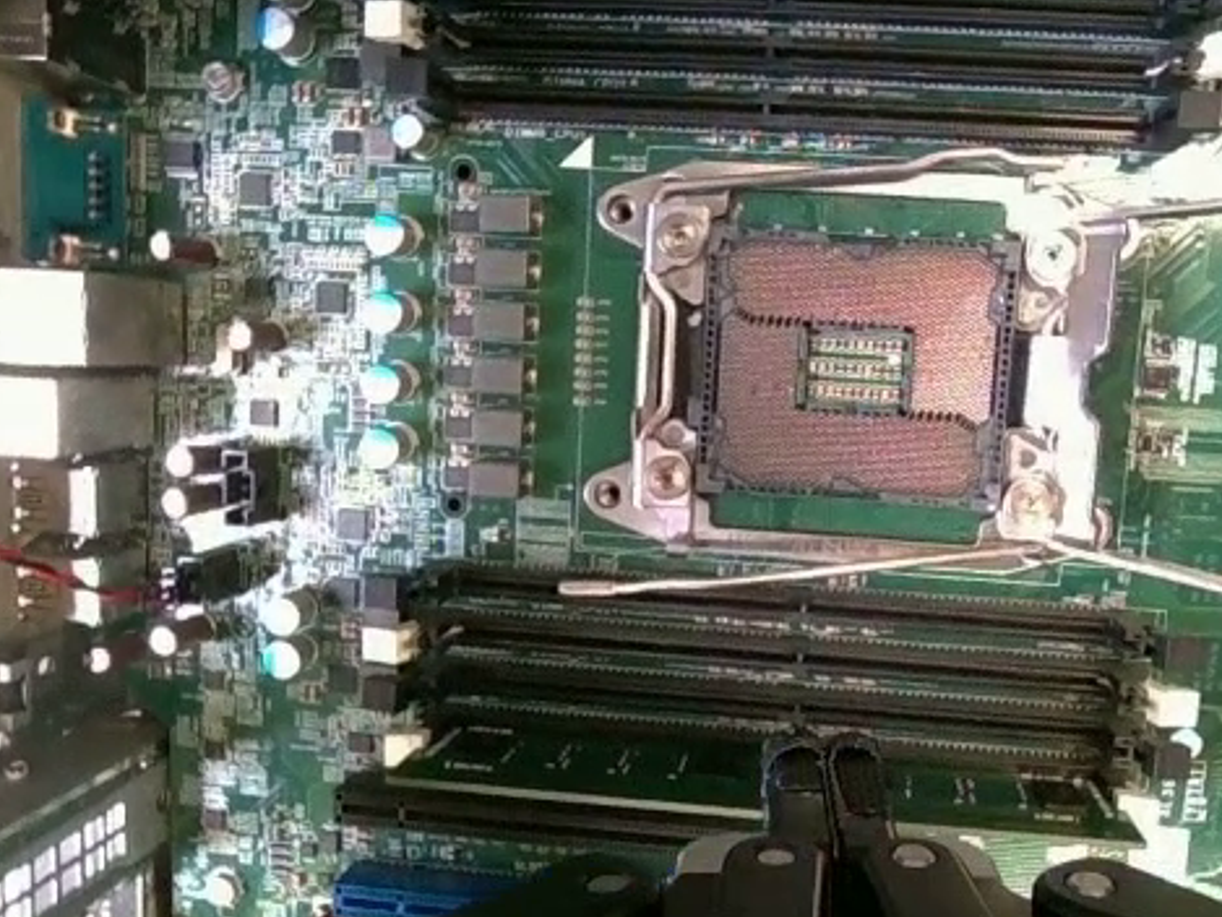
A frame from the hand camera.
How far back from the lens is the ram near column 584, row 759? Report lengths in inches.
~7.7 in
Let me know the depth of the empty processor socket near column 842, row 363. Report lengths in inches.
~7.8 in
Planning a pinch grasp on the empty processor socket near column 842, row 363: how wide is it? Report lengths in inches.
~2.3 in
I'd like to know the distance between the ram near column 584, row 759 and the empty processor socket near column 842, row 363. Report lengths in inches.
~3.6 in
